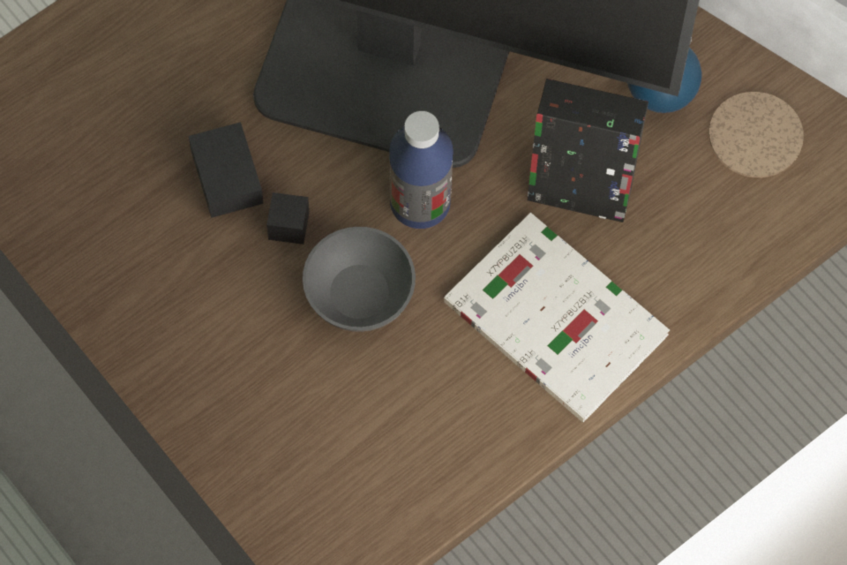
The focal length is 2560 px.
Could you estimate how far the block located at <226, 169> is from the camera?
=> Roughly 2.36m.
If I'm looking through this camera, how far away is point <693, 150>?
=> 2.41m.
Depth to point <567, 342>, please.
=> It's roughly 2.32m from the lens.
